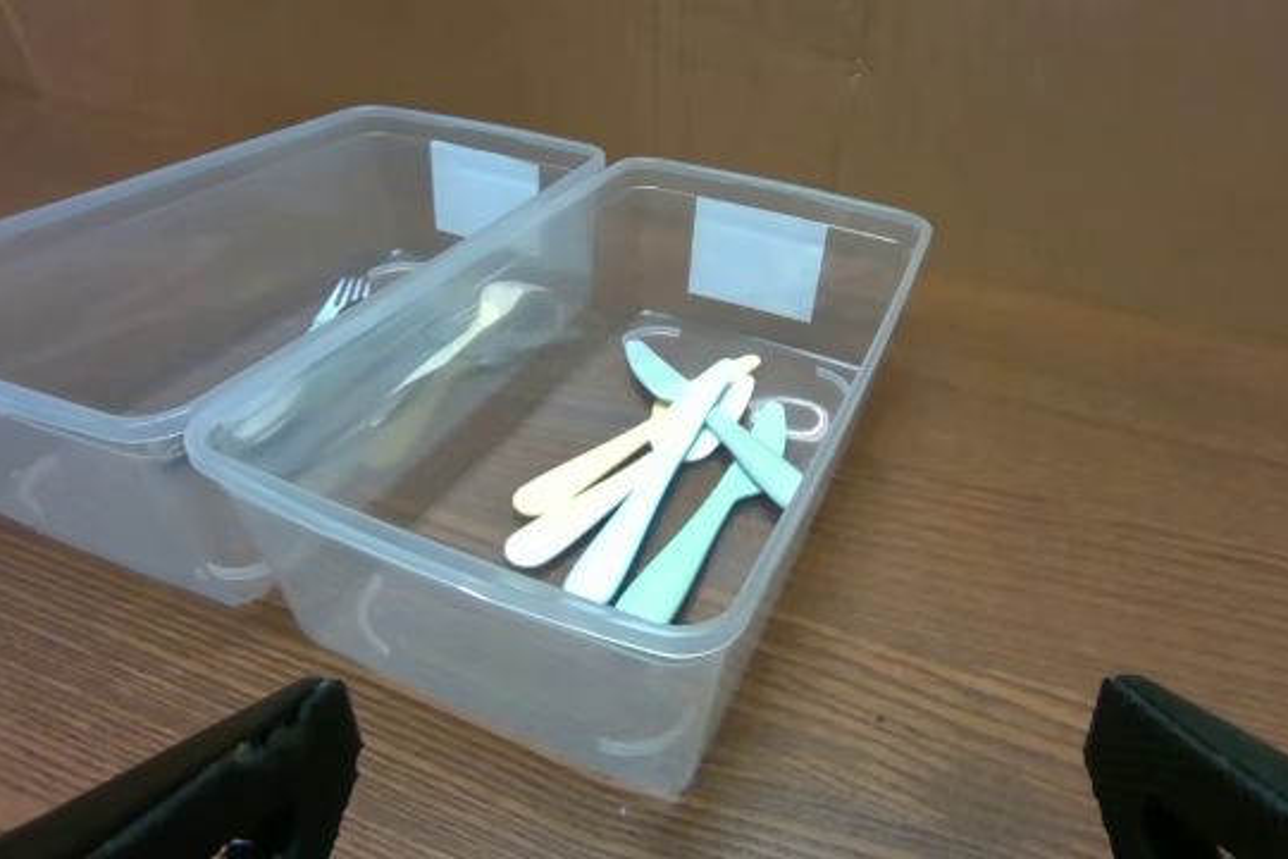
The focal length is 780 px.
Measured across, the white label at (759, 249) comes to 0.080 m.
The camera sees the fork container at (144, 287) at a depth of 0.398 m.
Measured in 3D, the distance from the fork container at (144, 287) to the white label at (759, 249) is 0.331 m.
